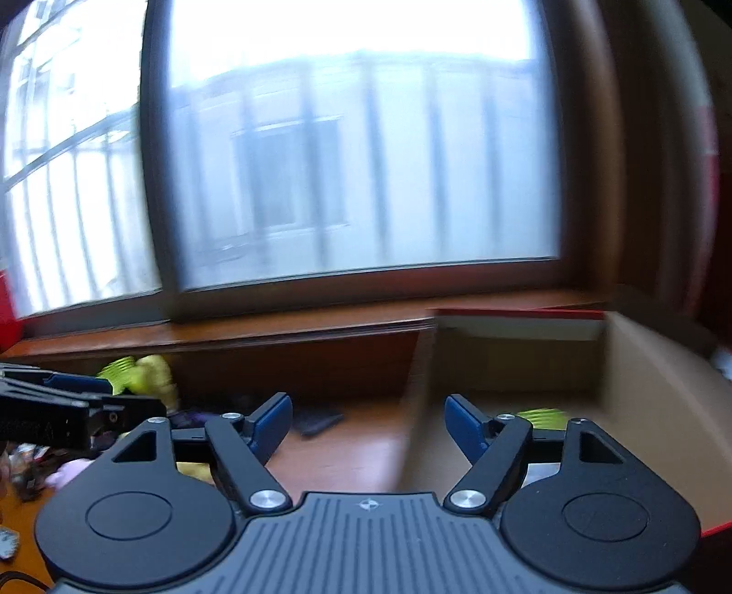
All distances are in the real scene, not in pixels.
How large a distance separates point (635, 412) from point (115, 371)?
2.090 ft

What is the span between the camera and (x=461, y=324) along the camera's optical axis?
0.406 metres

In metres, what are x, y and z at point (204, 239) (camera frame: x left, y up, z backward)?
(0.323, 0.153, -0.607)

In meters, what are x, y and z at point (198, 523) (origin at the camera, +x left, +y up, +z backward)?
(0.029, -0.035, -0.045)

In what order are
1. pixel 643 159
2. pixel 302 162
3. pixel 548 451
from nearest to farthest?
pixel 548 451 → pixel 643 159 → pixel 302 162

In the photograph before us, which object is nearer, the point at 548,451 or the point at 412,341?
the point at 548,451

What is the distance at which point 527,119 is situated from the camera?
0.553 metres

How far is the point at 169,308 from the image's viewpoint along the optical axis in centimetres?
51.1

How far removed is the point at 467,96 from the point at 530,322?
0.462m

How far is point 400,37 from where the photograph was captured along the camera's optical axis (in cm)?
49.0

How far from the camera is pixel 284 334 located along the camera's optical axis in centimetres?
43.1

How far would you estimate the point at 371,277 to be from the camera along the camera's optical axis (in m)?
0.513

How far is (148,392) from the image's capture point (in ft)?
1.281

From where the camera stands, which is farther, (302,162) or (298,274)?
(302,162)

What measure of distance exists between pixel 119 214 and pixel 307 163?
1.445ft

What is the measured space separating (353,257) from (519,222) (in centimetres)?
34.8

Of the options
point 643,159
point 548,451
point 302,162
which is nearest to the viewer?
point 548,451

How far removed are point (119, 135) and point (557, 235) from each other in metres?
0.903

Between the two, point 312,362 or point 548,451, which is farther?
point 312,362

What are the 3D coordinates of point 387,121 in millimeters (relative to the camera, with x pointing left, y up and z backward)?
(-35, 362, -562)

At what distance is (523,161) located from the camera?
1.938ft

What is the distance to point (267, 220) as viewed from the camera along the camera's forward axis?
0.617 m

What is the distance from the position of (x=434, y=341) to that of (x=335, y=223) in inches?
12.85
